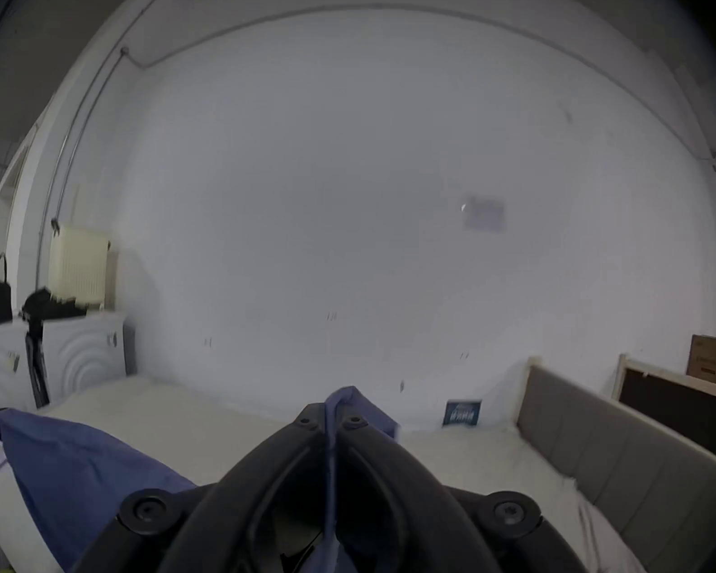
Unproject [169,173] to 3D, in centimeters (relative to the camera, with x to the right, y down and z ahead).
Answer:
(-123.5, -78.8, 130.4)

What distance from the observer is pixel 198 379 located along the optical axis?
1199 millimetres

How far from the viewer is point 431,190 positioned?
3.604ft

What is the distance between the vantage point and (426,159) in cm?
110.6

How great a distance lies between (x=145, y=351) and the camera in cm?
126.6

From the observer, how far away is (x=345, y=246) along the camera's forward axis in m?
1.134

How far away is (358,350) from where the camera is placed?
1104 mm

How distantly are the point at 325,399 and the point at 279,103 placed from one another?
1.636 m

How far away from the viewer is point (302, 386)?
3.687 feet

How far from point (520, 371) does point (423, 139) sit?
3.883 ft

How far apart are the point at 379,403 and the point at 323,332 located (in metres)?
0.411

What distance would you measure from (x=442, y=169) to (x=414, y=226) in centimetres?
31.8

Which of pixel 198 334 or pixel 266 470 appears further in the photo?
pixel 198 334

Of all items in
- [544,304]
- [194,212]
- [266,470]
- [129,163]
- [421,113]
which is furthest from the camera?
[129,163]

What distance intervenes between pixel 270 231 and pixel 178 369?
1.000 m

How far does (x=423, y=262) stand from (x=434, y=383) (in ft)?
1.747

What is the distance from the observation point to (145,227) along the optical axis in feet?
4.304

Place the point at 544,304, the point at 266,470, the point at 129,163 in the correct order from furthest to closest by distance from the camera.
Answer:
1. the point at 129,163
2. the point at 544,304
3. the point at 266,470

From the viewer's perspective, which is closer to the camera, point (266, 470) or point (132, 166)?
point (266, 470)

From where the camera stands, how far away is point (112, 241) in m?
1.099

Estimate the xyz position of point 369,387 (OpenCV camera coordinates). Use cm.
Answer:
(5.9, 45.1, 108.8)

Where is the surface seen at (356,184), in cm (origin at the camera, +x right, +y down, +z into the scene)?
(0.1, -47.4, 113.9)

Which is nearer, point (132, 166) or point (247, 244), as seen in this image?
point (247, 244)
